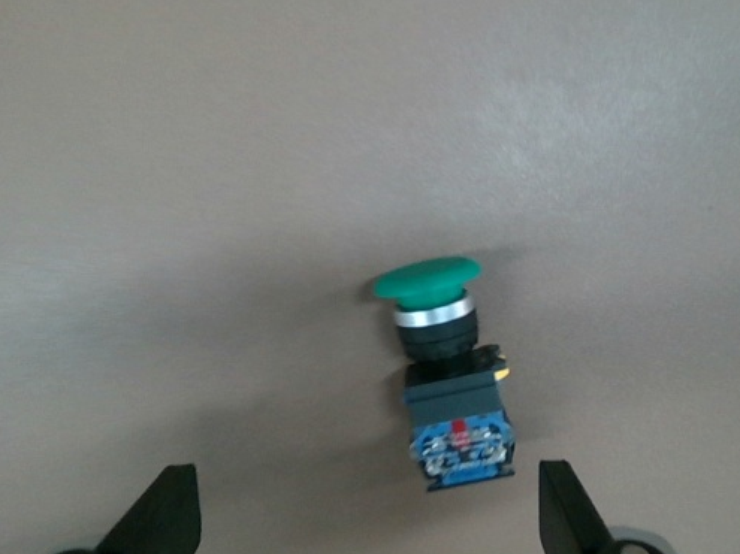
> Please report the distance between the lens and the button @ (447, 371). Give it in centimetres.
19.7
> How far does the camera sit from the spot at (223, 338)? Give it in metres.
0.230
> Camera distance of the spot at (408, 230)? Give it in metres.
0.217
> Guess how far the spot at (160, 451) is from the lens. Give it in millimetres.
238
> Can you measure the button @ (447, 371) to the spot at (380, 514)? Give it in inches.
3.0
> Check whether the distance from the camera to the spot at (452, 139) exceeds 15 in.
no
